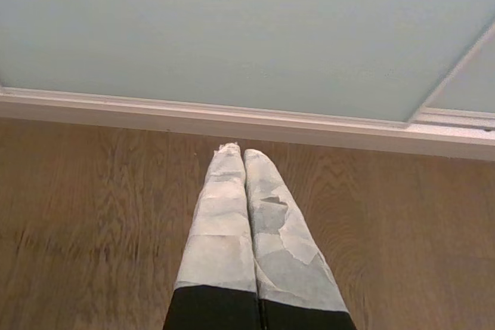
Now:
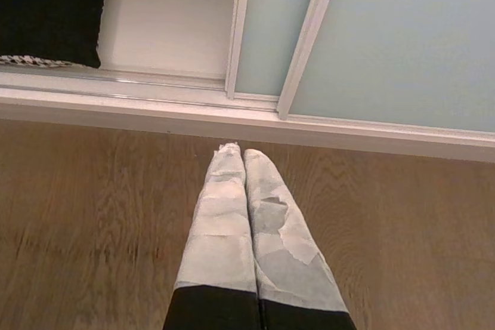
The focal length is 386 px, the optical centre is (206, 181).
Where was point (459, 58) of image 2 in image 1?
[460, 56]
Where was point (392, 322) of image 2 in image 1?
[393, 321]
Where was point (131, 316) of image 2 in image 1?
[131, 315]
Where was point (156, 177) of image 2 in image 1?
[156, 176]
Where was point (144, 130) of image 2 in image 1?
[144, 129]
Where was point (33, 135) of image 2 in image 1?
[33, 134]
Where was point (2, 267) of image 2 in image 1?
[2, 265]
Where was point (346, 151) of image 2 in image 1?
[346, 149]
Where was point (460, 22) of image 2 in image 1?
[461, 20]
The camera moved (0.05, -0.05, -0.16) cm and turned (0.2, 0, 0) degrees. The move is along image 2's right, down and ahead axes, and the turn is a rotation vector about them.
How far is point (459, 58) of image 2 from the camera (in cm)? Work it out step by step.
Match in image 1: (460, 56)
Lens distortion: small
With the camera's turn undone = (460, 56) rotated by (-0.2, 0, 0) degrees = (460, 57)
Disparity in x = 460 − 459 = 1 px, too small to triangulate
Estimated depth ≈ 60.5 cm
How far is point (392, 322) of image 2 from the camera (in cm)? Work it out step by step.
Match in image 1: (393, 321)
Lens distortion: small
With the camera's turn undone = (393, 321) rotated by (-0.2, 0, 0) degrees = (393, 323)
Disparity in x = 393 − 392 = 1 px, too small to triangulate
Estimated depth ≈ 67.7 cm
